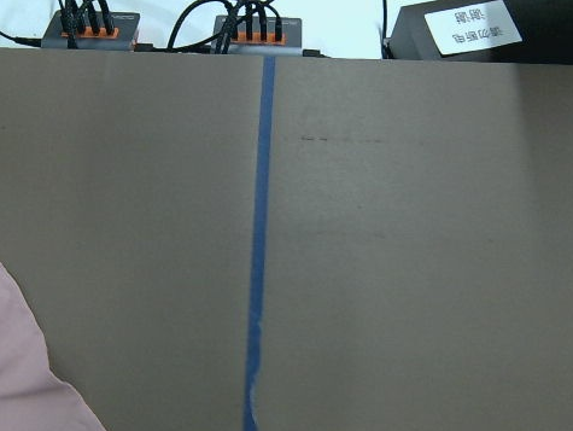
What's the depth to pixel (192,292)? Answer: 40.4 centimeters from the camera.
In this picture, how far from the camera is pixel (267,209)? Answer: About 42.9 centimeters from the camera.
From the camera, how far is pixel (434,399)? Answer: Its depth is about 38.8 centimeters.
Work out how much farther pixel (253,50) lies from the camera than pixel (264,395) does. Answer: Something like 17.3 centimeters.
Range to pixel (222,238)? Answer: 42.0 centimeters or so.
